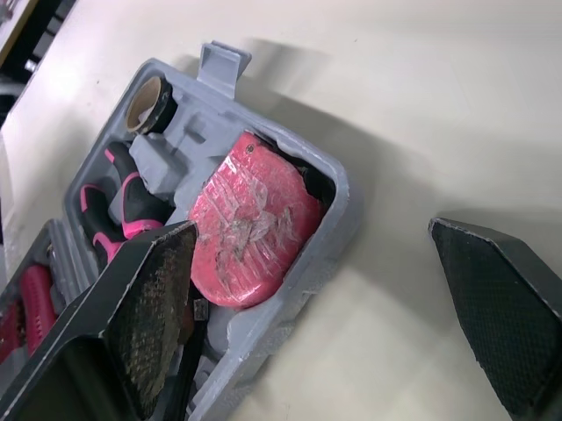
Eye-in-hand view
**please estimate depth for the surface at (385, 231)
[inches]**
4.1 inches

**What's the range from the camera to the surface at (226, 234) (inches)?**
4.7 inches

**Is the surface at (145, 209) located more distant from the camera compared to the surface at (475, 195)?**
yes

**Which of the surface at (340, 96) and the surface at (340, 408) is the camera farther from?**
the surface at (340, 96)

